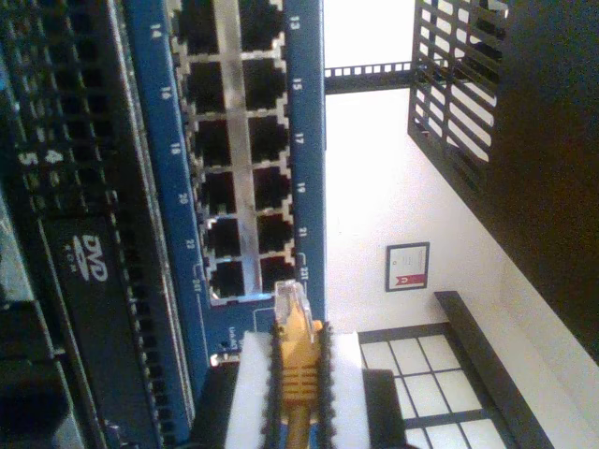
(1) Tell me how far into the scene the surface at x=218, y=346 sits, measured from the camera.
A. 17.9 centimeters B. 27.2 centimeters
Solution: A
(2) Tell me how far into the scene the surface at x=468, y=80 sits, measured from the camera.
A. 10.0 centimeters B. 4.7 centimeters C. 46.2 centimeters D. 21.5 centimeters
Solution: C
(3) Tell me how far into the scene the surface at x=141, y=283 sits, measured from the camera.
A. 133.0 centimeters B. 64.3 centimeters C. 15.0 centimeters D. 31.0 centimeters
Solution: C
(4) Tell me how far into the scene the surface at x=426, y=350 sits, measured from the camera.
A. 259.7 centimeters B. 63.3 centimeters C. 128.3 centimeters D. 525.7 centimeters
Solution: D
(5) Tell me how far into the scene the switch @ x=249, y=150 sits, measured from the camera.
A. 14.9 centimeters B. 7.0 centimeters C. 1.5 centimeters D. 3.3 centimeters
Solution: A
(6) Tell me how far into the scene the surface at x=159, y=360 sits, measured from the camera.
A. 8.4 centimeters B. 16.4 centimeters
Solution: B
